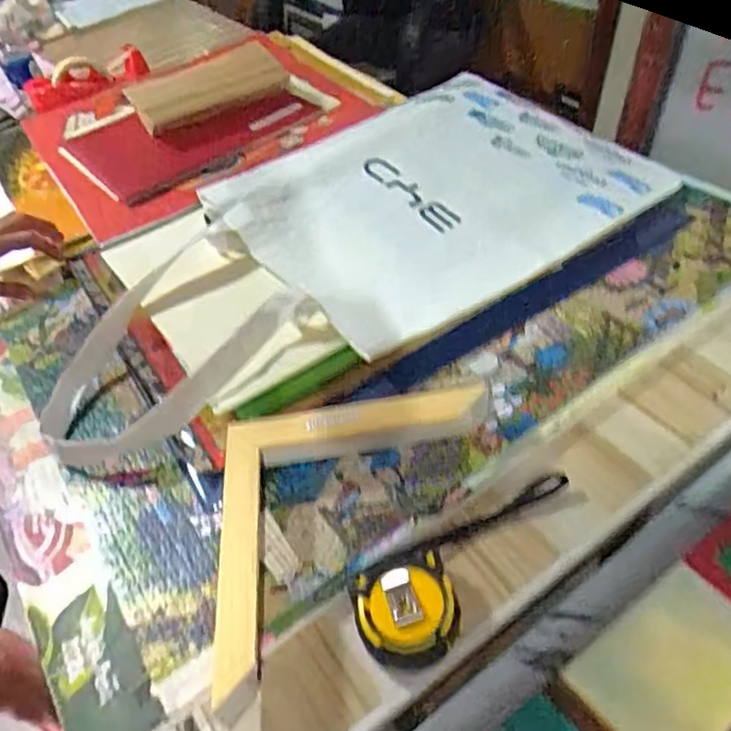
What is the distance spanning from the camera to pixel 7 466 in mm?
562

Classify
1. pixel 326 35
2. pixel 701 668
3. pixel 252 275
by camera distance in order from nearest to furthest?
1. pixel 701 668
2. pixel 252 275
3. pixel 326 35

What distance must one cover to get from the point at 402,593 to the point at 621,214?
45.1cm

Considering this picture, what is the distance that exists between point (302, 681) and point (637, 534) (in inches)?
12.13

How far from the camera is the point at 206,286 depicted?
65.8cm

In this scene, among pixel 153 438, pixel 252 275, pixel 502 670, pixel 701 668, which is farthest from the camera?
pixel 252 275

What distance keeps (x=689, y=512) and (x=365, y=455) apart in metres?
0.28

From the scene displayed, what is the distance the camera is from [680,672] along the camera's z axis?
0.42m

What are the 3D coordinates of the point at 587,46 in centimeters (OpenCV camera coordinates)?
(46.3, -66.7, 132.9)

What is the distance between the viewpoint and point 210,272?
670mm

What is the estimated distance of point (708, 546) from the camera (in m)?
0.47

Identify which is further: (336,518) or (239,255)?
(239,255)

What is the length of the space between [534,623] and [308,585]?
0.624 ft

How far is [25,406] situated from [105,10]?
140.6 centimetres

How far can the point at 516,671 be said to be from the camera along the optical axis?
0.48m

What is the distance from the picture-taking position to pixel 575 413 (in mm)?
518

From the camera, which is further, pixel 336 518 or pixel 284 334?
pixel 284 334

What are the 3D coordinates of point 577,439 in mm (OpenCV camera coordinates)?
(170, 59, 511)

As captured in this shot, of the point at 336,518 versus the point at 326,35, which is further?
the point at 326,35

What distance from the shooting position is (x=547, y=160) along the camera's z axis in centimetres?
69.6

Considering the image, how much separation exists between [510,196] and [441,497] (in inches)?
13.65

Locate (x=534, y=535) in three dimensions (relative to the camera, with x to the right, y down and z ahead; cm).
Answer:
(12.3, 12.3, 46.0)

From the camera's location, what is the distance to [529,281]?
62.2cm
